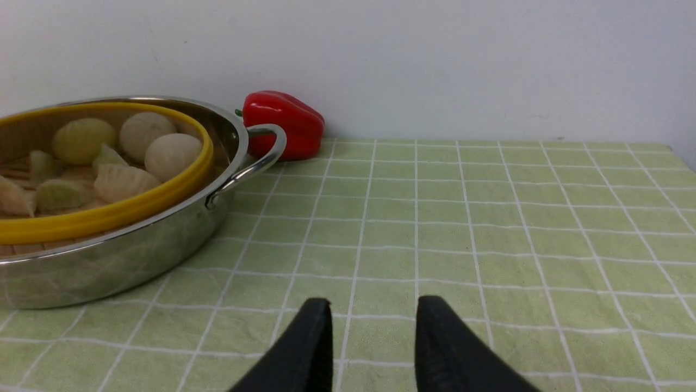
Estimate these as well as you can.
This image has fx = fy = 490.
what depth is the pot located at (136, 256) at
Round it. 12 inches
What distance separates the pot located at (136, 256) from the point at (330, 244)? Round it. 5 inches
From where this photo was taken, how far away is the point at (331, 274)? Round it. 13 inches
please estimate depth for the point at (330, 244)
Round it. 14 inches
